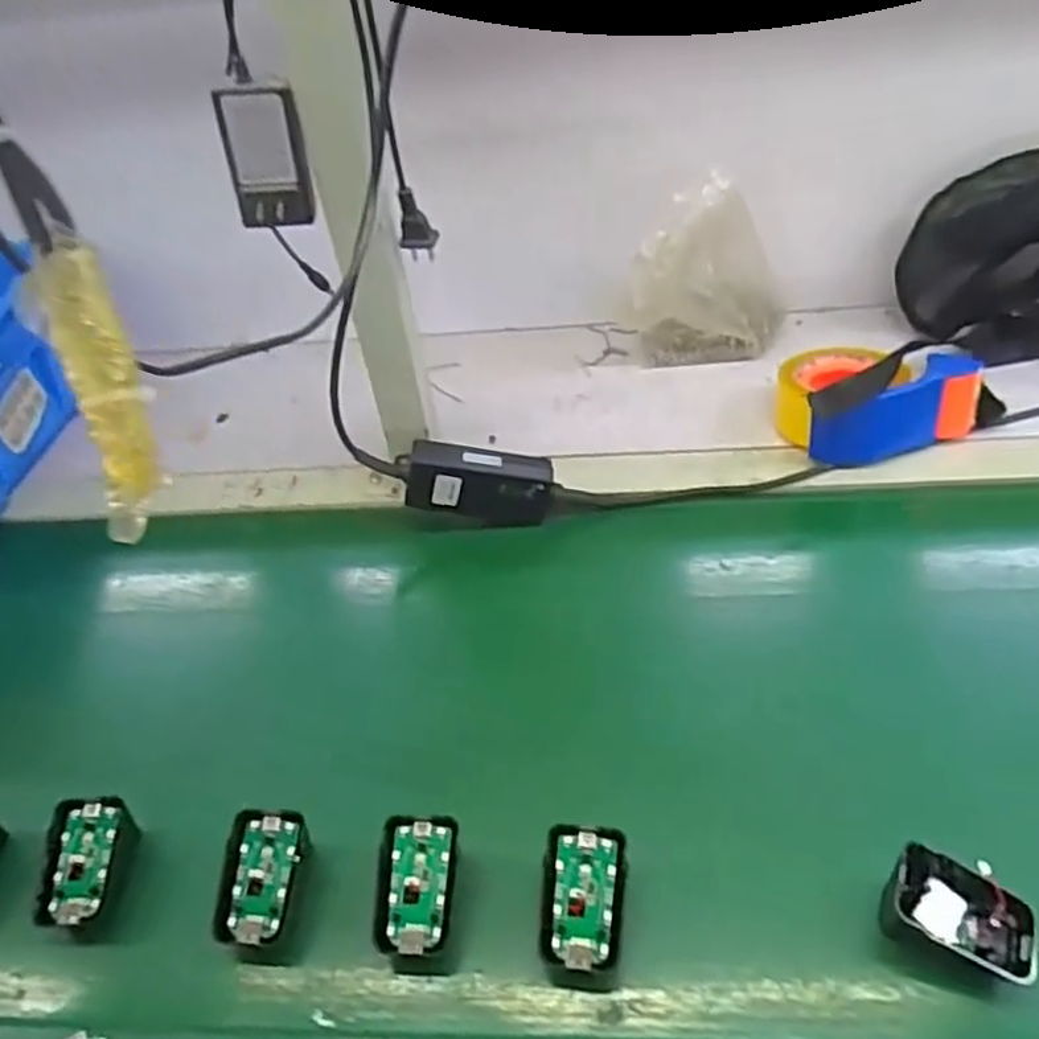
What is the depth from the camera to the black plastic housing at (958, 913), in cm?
40.9
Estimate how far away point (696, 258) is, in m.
0.738
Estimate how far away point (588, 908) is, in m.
0.421
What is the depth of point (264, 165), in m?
0.495
